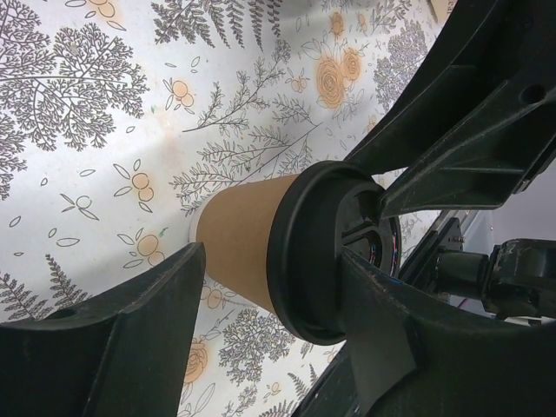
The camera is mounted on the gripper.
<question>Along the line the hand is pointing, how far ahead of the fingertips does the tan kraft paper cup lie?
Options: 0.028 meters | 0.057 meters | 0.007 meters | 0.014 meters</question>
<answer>0.028 meters</answer>
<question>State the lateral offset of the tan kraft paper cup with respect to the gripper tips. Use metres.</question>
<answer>Left: 0.019 meters</answer>
